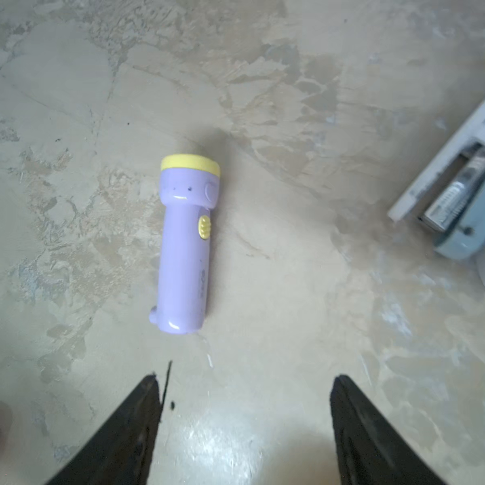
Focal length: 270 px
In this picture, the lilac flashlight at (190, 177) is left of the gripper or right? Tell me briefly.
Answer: Hmm, left.
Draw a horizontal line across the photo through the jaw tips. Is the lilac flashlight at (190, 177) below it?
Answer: No.
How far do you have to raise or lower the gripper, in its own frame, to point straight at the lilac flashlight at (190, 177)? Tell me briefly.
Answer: Go 1.5 inches up.
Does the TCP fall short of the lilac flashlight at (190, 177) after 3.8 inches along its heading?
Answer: yes
